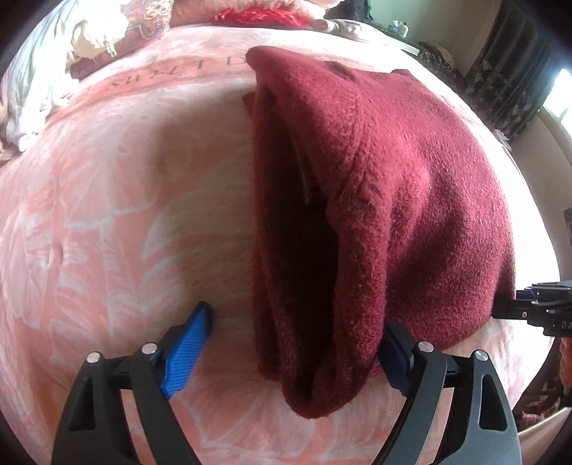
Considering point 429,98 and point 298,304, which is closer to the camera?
point 298,304

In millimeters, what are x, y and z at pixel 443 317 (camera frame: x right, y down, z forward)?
(100, 47, 107)

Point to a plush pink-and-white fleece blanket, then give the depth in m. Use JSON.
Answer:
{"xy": [118, 214], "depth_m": 0.137}

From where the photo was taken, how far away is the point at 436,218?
0.353 ft

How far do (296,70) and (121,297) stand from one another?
0.622 ft

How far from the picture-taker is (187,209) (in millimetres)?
146

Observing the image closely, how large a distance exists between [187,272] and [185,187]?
0.07 meters

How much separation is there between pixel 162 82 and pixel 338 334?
362 millimetres

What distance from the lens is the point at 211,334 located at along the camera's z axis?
0.383 feet

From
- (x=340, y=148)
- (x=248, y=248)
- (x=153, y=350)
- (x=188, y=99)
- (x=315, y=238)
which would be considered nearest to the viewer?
(x=153, y=350)

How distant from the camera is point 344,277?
0.08 meters

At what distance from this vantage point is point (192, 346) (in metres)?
0.09

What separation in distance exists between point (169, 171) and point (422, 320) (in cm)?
21.2

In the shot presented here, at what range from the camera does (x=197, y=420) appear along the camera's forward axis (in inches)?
3.70

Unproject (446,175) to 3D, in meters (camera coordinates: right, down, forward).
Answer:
(0.106, -0.045, 0.112)

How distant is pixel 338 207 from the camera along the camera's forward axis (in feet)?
0.28

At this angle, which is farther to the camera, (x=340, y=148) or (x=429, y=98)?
(x=429, y=98)

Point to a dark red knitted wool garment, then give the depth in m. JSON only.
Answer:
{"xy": [410, 186], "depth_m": 0.099}

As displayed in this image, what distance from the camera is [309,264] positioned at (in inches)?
4.13
